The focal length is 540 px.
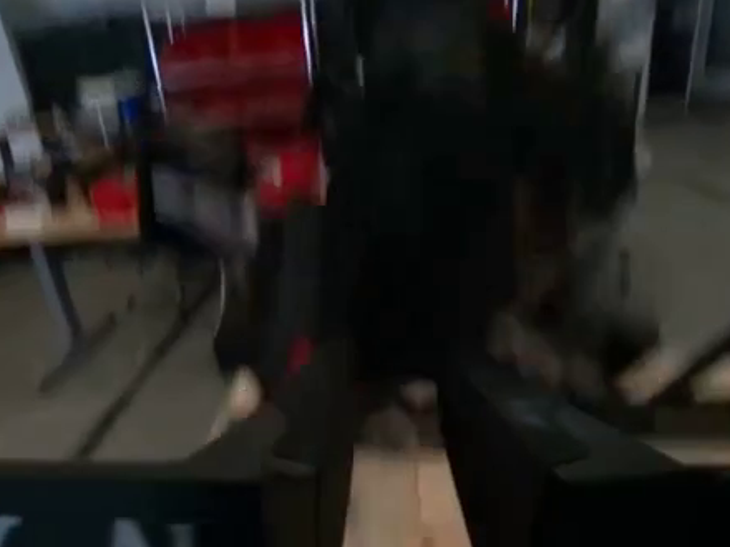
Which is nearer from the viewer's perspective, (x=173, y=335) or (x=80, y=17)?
(x=173, y=335)

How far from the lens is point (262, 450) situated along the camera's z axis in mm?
61

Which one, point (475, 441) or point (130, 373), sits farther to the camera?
point (130, 373)

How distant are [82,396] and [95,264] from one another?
1933 millimetres

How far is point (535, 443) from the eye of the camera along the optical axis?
0.215 feet

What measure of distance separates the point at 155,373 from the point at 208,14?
312.5cm

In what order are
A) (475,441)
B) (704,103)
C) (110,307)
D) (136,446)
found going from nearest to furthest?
(475,441)
(136,446)
(110,307)
(704,103)

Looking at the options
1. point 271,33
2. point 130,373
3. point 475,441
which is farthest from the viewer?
point 271,33

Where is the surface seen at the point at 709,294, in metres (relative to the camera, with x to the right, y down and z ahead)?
(1.759, 0.106, 2.754)

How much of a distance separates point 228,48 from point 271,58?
40.3 centimetres

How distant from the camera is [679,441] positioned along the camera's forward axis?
67.2 cm

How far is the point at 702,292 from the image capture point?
2778 mm

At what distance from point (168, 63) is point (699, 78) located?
16.663 ft

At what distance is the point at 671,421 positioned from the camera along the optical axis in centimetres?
68.2

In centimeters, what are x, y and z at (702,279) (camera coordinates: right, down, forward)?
(182.5, 3.1, 291.3)

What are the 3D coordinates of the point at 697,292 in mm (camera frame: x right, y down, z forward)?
(1716, 98, 2781)

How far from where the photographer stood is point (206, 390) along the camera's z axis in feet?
8.046

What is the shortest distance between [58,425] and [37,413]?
0.610 ft

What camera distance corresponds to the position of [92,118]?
3674 millimetres

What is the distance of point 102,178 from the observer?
250.3 centimetres

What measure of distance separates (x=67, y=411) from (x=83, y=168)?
1124 mm

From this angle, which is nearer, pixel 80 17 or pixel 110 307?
pixel 110 307

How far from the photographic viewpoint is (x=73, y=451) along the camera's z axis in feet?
6.992
